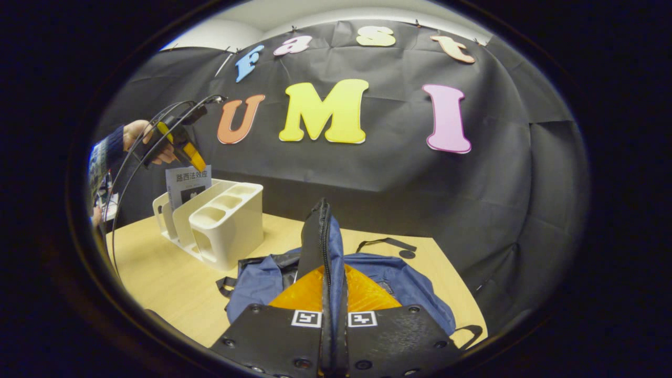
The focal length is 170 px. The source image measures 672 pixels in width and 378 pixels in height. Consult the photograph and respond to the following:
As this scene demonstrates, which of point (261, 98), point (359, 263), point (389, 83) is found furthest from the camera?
point (261, 98)

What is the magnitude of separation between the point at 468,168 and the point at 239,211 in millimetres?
747

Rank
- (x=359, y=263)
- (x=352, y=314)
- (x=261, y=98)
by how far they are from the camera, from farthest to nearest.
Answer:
1. (x=261, y=98)
2. (x=359, y=263)
3. (x=352, y=314)

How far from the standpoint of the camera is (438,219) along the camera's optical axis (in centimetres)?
57.4

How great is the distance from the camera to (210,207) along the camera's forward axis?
0.35 metres

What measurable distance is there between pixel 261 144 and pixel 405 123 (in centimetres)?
61.1

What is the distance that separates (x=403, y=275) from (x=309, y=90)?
82.6 cm

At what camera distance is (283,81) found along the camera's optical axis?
1.989 feet

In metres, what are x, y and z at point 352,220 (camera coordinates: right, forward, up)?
(0.071, 0.665, -0.070)

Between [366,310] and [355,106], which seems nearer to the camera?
[366,310]

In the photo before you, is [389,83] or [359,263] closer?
[359,263]

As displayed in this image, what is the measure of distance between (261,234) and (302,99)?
0.63 m

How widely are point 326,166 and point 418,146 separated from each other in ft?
1.15

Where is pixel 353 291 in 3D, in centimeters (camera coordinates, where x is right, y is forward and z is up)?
(1.2, 9.8, -6.3)

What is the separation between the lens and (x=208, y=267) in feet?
1.09

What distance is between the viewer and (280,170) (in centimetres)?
69.0

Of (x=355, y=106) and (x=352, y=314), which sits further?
(x=355, y=106)

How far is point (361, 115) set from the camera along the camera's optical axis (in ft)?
1.83

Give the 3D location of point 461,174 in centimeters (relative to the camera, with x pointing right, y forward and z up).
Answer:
(46.6, 50.2, 12.8)

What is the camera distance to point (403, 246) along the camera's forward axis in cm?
55.7

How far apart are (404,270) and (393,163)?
15.84 inches

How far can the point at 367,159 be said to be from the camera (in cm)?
59.2

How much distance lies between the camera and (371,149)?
578 mm
